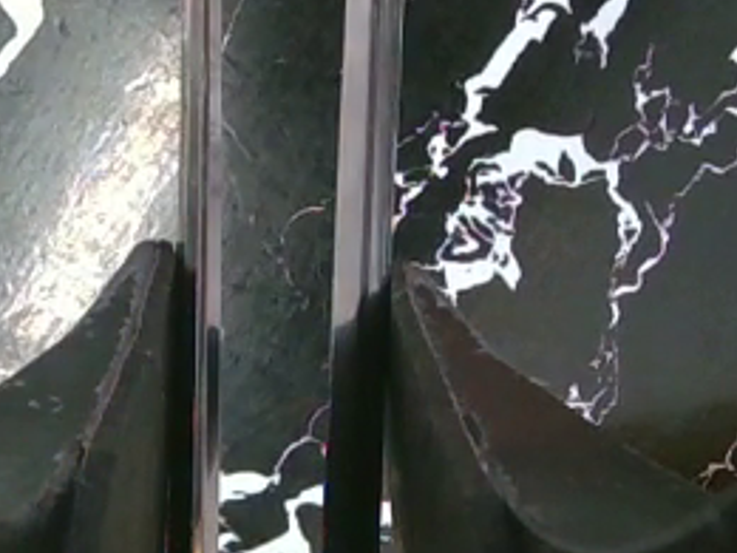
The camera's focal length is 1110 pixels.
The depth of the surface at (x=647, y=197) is 29.3 cm.
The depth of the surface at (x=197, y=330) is 11.5 cm.
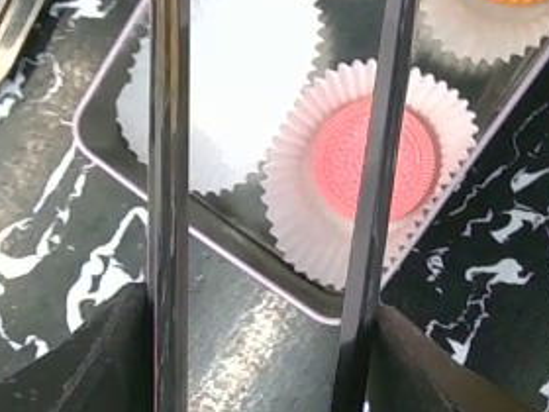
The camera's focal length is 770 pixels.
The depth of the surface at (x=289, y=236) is 26.9 cm.
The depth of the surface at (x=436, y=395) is 9.4 cm.
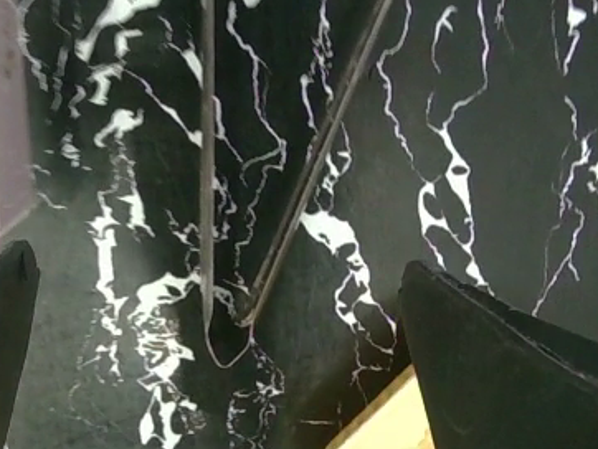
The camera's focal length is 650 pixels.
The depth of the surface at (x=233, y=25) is 27.1 cm.
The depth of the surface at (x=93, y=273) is 28.5 cm.
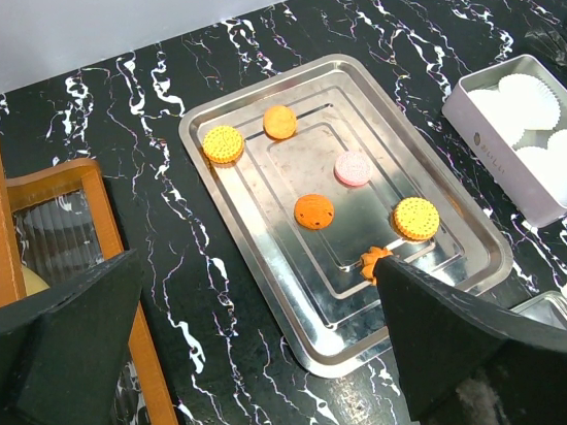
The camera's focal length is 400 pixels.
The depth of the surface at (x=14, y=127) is 48.6 cm.
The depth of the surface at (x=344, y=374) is 37.4 cm.
